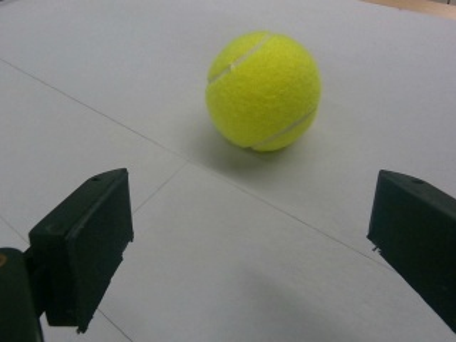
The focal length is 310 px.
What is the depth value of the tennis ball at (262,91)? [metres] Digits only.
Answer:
0.154
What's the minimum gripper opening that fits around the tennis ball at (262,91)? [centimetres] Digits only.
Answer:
6.0
